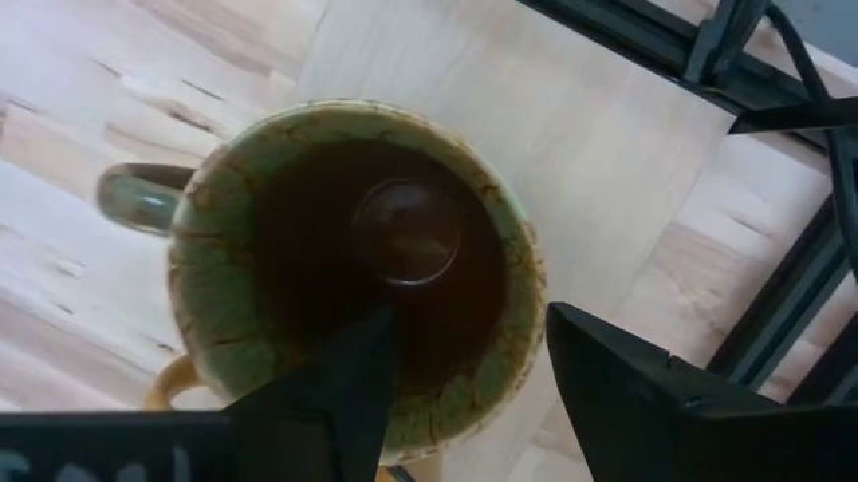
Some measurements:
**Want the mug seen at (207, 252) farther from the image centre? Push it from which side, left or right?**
Right

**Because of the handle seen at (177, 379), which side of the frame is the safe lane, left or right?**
Right

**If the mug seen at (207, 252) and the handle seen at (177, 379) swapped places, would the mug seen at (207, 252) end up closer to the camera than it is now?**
No

